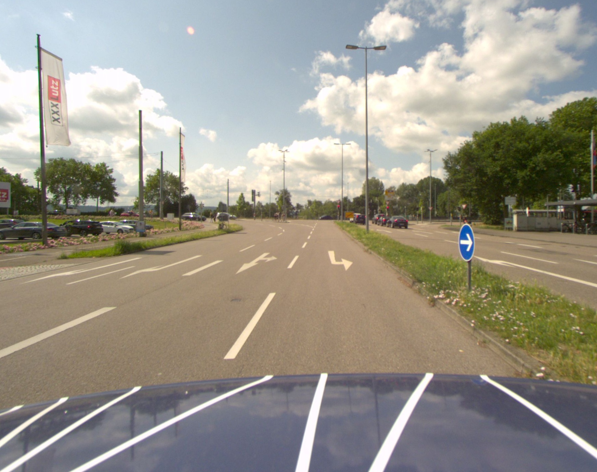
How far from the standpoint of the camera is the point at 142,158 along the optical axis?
2503 cm

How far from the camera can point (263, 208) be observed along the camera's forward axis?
6203cm

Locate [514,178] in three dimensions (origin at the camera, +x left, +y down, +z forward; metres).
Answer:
(-20.89, -5.52, 28.02)

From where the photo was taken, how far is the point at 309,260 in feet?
38.6

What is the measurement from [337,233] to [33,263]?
19.7 metres

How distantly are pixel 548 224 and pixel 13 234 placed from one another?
45.4 m

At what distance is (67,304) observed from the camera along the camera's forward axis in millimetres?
7167

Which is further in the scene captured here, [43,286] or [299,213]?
[299,213]

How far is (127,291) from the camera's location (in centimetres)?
821

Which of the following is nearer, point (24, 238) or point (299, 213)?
point (24, 238)

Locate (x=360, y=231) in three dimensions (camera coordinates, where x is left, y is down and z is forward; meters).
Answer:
(-4.96, -0.37, 24.05)

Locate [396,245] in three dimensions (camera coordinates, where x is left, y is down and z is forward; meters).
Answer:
(-4.75, 0.43, 14.60)

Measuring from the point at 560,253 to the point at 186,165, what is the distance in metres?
32.8

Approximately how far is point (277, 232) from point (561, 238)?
23.8 metres

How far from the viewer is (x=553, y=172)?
82.5 ft

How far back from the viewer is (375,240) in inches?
649

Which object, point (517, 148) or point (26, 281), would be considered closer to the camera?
point (26, 281)

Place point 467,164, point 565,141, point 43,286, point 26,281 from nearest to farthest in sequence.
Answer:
point 43,286, point 26,281, point 565,141, point 467,164

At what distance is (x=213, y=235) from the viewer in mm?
27534

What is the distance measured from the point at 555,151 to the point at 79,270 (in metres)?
38.4

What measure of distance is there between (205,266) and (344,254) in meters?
5.44

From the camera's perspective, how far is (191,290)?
308 inches

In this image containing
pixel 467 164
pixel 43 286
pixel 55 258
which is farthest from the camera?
pixel 467 164
